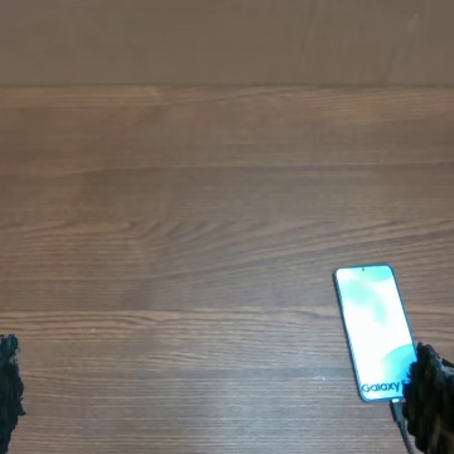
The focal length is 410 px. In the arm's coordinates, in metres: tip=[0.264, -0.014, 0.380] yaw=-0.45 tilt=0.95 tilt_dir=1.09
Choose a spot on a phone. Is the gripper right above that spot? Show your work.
Phone: at (373, 314)
Spot straight below the gripper: (201, 431)
Gap right in the picture ≈ 0.204 m
Gap up in the picture ≈ 0.130 m
Picture right, in the arm's axes = (cos(yaw), sin(yaw)) = (cos(-0.45), sin(-0.45)) = (0.900, -0.435)
Picture up, in the arm's axes = (-sin(yaw), cos(yaw)) = (0.435, 0.900)
Move = gap right × picture right + gap up × picture up = 0.204 × (0.900, -0.435) + 0.130 × (0.435, 0.900) = (0.240, 0.028) m
New position = tip + move = (0.264, -0.014) + (0.240, 0.028) = (0.504, 0.014) m
Distance to move = √(0.240² + 0.028²) = 0.242 m
Lined up (within 0.02 m)? 0.242 ≥ 0.02, so no
